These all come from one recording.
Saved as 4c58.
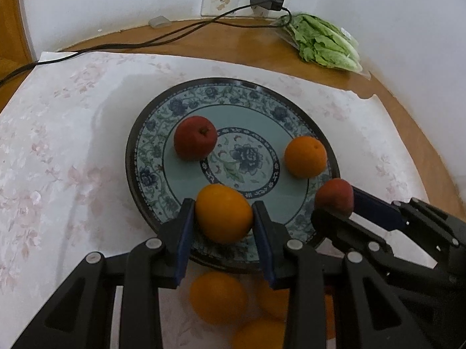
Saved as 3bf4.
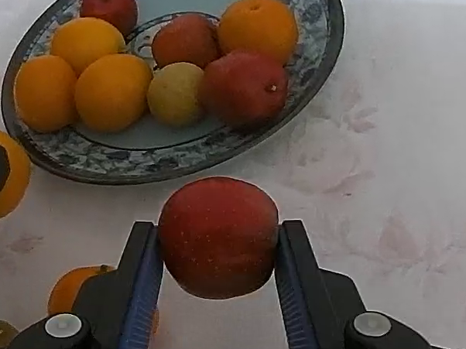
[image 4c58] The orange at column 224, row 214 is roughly 1.2 inches across.
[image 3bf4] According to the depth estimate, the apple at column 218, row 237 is 4.2 inches from the camera.
